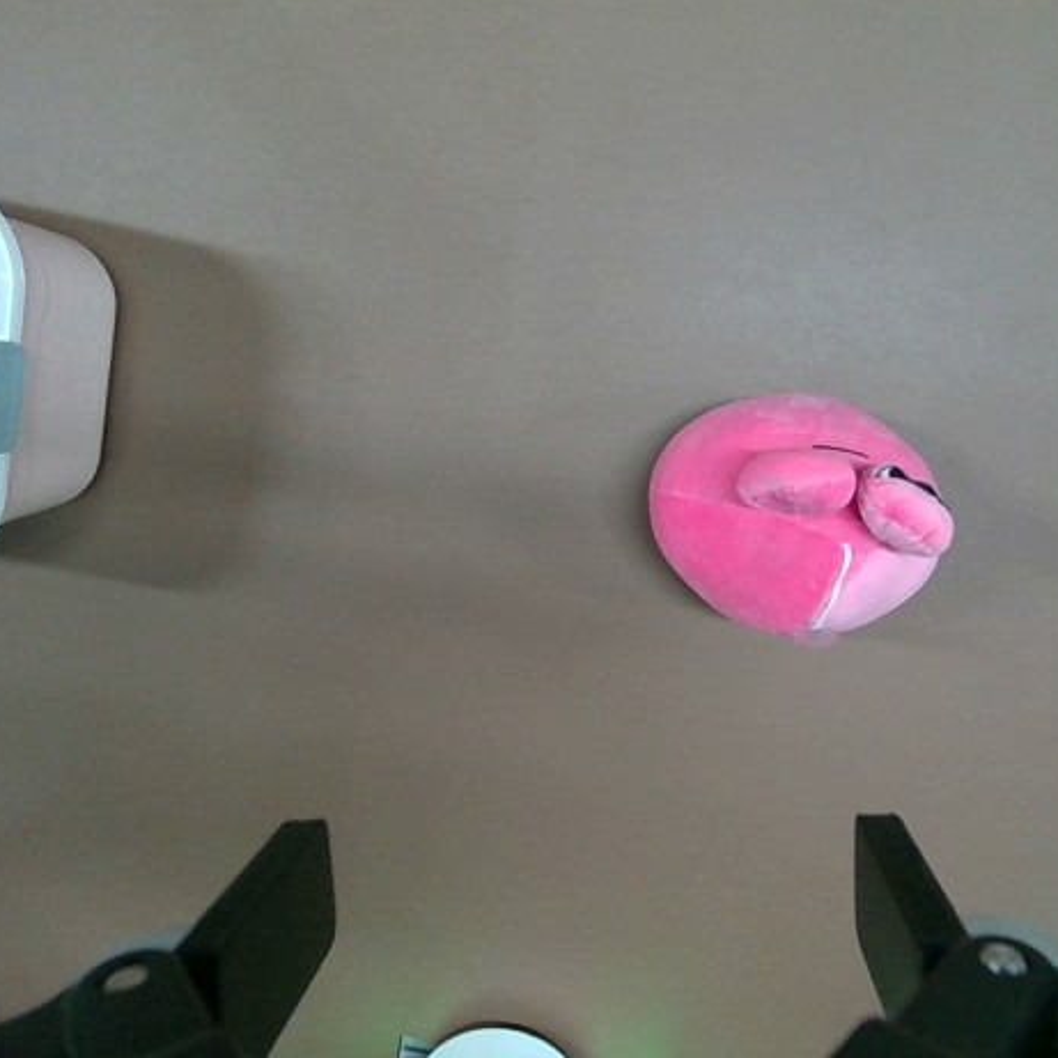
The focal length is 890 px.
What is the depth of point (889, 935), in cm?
12.8
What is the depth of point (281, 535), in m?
0.660
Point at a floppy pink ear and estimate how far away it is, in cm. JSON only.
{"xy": [792, 483], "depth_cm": 45.3}
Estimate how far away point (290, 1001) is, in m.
0.131
